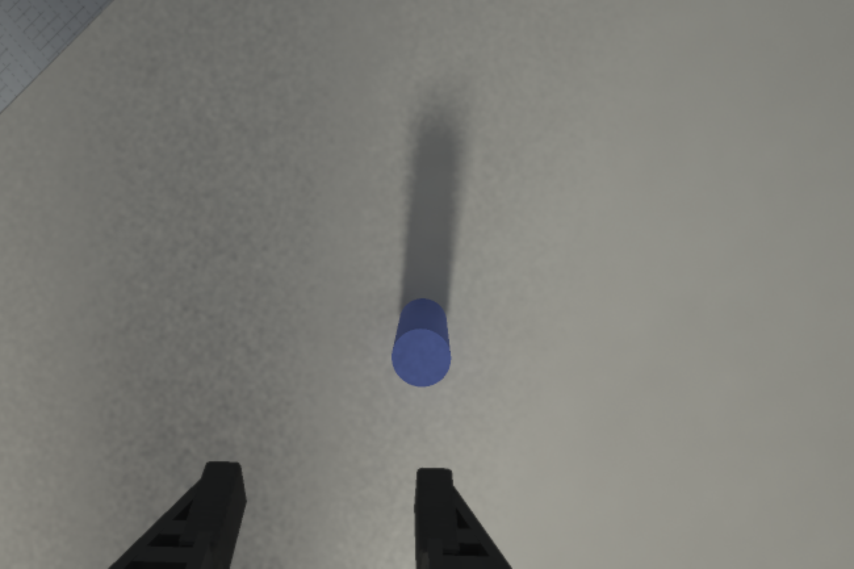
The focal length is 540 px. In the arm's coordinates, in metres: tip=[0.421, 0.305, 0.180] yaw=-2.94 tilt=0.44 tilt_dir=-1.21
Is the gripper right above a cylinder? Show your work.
Cylinder: pixel (422, 343)
Going straight down, the gripper lands at: (376, 340)
Error right in the image ≈ 0.019 m
Error up in the image ≈ 0.012 m
Image right, in the arm's axes = (cos(yaw), sin(yaw)) = (cos(-2.94), sin(-2.94)) = (-0.980, -0.200)
Image up, in the arm's axes = (-sin(yaw), cos(yaw)) = (0.200, -0.980)
Move = error right × image right + error up × image up = 0.019 × (-0.980, -0.200) + 0.012 × (0.200, -0.980) = (-0.016, -0.016) m
New position = tip + move = (0.421, 0.305) + (-0.016, -0.016) = (0.405, 0.289) m
Distance to move = √((-0.016)² + (-0.016)²) = 0.023 m
Lined up (within 0.02 m)? 0.023 ≥ 0.02, so no
